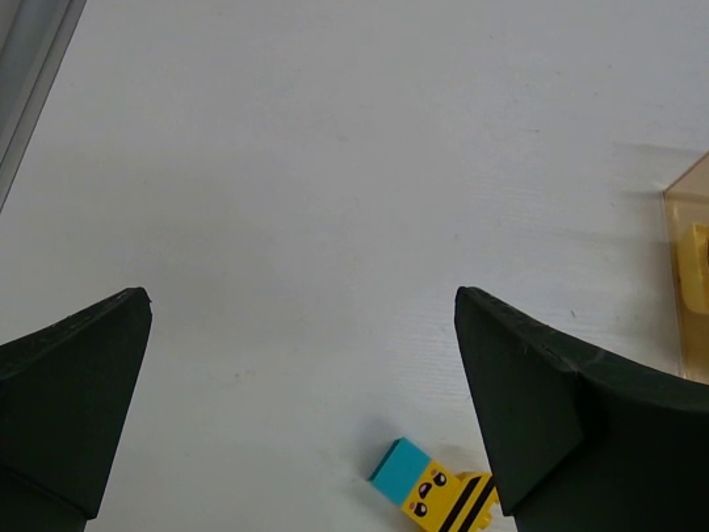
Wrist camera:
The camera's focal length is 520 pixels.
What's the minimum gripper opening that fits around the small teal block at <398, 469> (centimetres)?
2.1 centimetres
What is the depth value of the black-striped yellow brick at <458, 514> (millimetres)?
271 millimetres
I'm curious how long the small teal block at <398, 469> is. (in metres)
0.031 metres
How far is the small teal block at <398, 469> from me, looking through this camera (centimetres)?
28.0 centimetres
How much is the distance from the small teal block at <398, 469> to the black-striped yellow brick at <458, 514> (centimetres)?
3.8 centimetres
